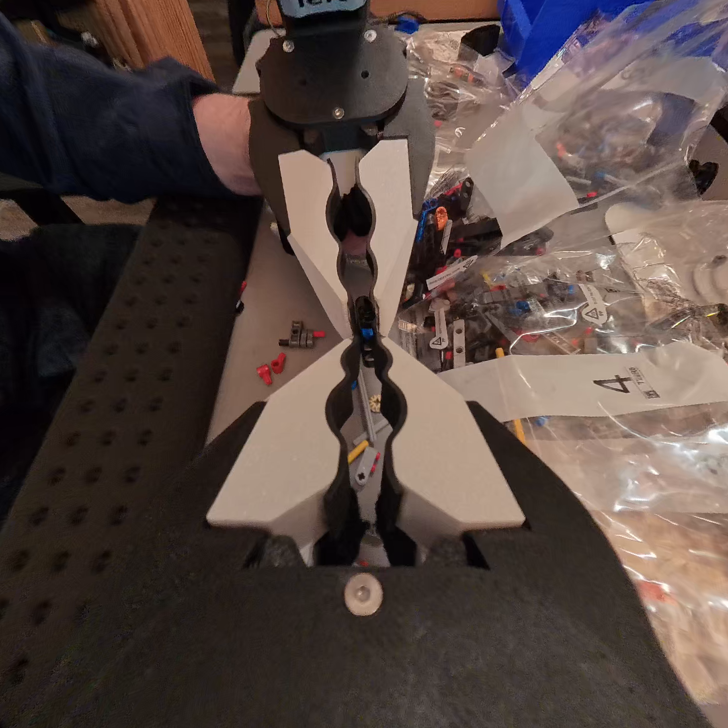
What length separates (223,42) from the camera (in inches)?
92.54

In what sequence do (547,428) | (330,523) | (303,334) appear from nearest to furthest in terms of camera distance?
(330,523) < (547,428) < (303,334)

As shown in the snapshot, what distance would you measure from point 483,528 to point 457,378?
15.3cm

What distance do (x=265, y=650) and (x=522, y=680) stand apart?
3.4cm

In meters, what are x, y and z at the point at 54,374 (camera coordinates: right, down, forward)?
(-0.330, 0.011, 0.348)

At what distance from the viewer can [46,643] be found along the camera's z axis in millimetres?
150

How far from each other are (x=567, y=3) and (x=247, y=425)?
0.533m

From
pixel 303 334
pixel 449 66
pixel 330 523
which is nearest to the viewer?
pixel 330 523

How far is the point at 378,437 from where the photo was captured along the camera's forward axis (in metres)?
0.215

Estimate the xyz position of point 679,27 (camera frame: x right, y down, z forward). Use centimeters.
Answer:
(24.3, -25.9, 25.2)

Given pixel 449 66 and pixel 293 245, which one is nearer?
pixel 293 245

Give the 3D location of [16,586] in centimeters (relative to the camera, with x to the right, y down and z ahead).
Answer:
(-17.6, 11.3, 16.3)

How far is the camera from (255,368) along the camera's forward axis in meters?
0.243

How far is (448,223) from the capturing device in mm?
235

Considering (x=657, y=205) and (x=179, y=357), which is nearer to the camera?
(x=179, y=357)

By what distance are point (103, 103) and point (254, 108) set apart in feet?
0.654

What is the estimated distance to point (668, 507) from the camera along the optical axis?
0.548 ft

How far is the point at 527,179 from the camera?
0.184 meters

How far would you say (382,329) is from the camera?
0.157m

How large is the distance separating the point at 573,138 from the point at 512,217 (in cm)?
22.4

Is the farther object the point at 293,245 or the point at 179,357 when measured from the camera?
the point at 179,357

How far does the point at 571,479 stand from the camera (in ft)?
0.617

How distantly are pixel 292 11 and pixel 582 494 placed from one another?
0.287 meters
